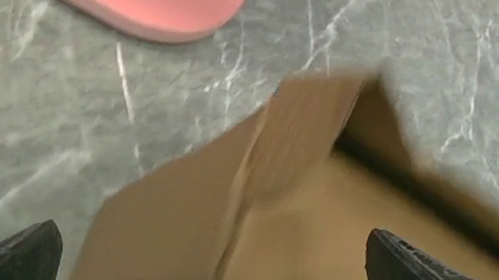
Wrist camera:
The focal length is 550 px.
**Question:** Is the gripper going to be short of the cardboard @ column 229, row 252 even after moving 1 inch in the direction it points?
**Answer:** no

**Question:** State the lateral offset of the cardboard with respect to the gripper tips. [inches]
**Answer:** right by 0.2 inches

